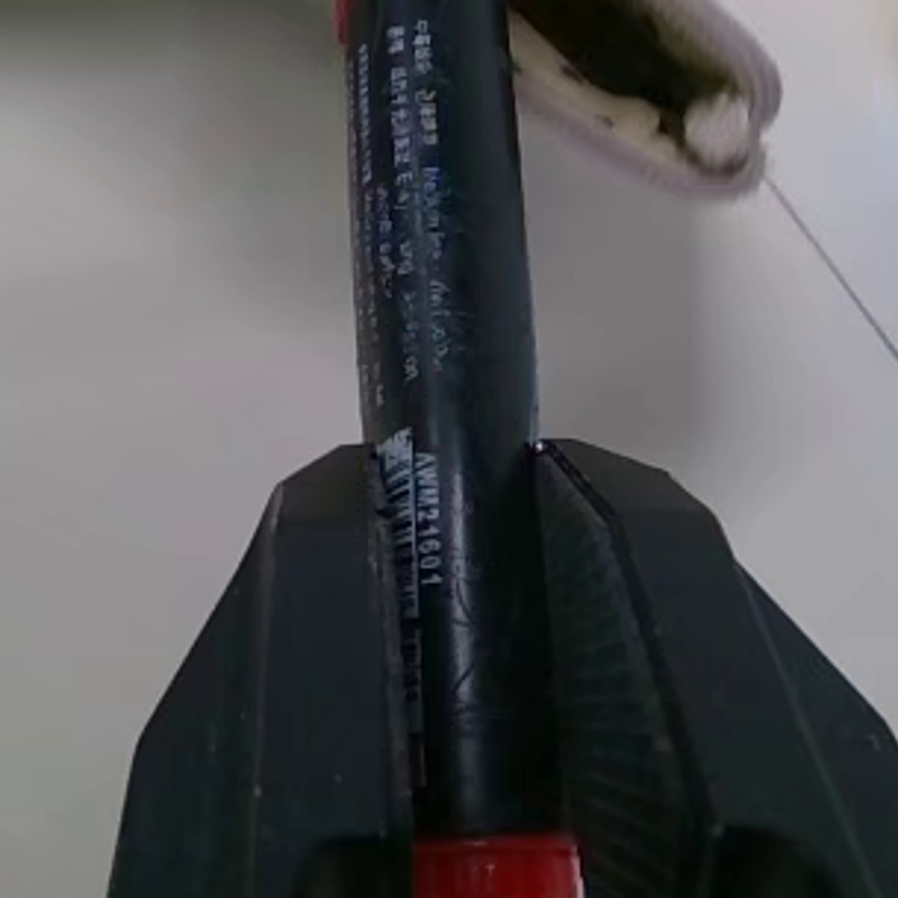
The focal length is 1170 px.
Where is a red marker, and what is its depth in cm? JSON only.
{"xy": [428, 307], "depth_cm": 10.0}
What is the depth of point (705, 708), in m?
0.06
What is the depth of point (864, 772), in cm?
6.1
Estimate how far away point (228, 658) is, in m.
0.07
